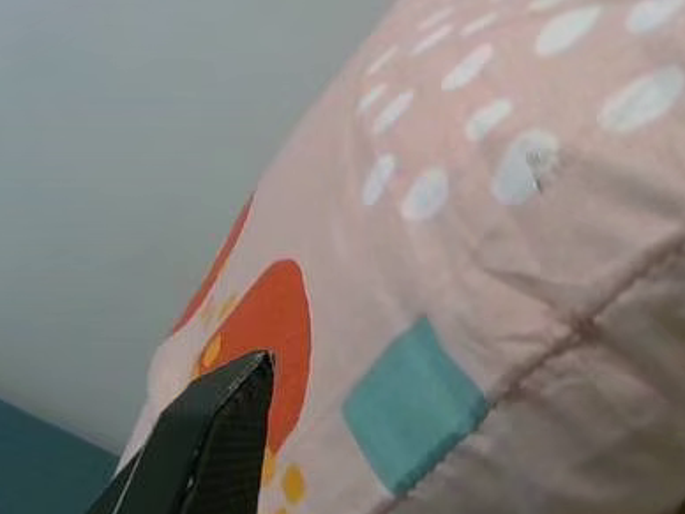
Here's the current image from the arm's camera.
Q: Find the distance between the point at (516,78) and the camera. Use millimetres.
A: Roughly 167mm from the viewpoint.
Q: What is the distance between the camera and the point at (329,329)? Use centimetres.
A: 19.1cm from the camera.
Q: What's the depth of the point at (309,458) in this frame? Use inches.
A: Close to 7.2in.
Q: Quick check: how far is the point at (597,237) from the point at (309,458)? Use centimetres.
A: The distance is about 9.4cm.
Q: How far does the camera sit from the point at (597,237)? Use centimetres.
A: Estimated at 13.5cm.
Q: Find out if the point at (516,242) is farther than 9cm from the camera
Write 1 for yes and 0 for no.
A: 1
